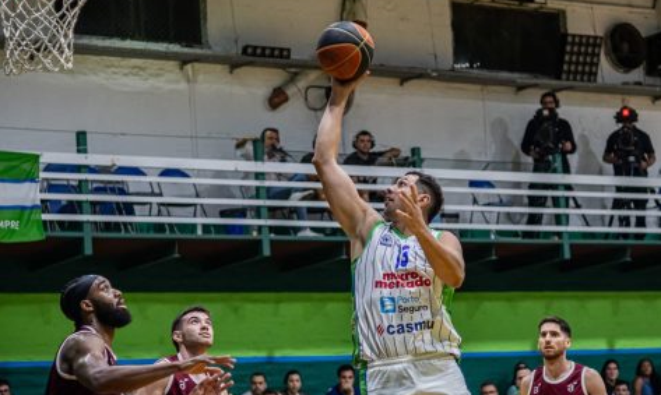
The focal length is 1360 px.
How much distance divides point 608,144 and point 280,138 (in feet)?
18.2

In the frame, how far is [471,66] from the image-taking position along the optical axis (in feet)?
76.5

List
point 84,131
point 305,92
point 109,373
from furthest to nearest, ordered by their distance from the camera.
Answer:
point 305,92 > point 84,131 > point 109,373

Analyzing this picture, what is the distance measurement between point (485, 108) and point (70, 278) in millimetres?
8006

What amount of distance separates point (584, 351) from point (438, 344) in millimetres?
14804

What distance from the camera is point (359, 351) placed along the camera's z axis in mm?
8276

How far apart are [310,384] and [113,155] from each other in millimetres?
4637

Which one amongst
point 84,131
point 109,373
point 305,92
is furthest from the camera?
point 305,92

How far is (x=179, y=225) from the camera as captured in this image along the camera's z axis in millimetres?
19457

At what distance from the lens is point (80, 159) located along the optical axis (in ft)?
57.7

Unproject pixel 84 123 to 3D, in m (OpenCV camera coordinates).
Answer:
(-3.64, -1.10, 20.18)

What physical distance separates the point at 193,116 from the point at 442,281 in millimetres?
13309

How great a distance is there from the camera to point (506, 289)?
22.2 metres

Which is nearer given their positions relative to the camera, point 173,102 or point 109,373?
point 109,373

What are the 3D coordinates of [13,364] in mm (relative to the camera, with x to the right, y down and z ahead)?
(-4339, 2295, 18667)

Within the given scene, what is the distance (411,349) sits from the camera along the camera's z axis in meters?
8.12

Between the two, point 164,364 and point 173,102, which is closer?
point 164,364

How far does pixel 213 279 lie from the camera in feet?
65.9

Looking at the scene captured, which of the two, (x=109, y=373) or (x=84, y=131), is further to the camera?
(x=84, y=131)

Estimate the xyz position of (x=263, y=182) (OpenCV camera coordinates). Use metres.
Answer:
(-0.93, -0.21, 18.88)

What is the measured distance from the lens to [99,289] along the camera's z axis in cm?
853

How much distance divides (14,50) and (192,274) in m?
5.39

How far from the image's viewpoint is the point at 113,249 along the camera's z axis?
61.2 feet
